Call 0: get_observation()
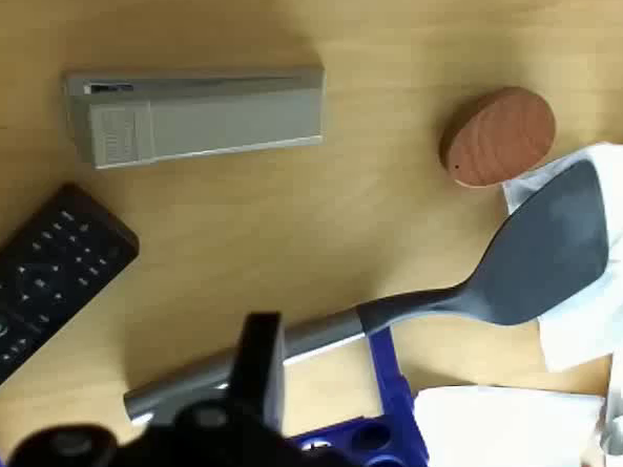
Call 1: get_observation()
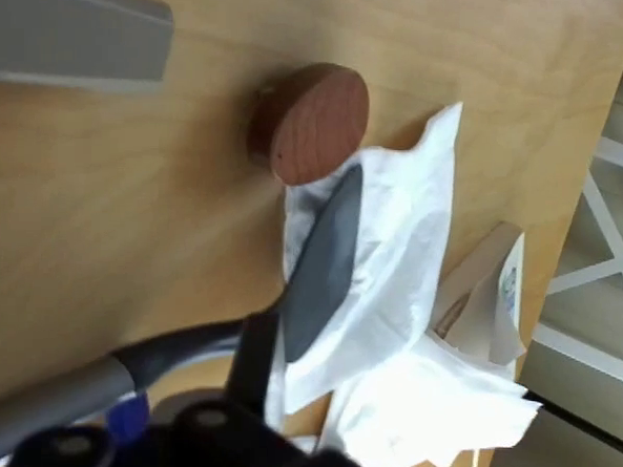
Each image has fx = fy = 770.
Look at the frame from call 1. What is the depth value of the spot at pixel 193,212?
0.362 m

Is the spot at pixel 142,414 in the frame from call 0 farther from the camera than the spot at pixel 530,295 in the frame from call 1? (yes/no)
No

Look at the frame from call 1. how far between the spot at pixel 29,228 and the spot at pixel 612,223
1.157 m

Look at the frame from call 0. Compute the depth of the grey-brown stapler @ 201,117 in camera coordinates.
0.387 m

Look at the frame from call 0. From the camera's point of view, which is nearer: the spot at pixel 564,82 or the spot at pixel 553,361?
The spot at pixel 564,82

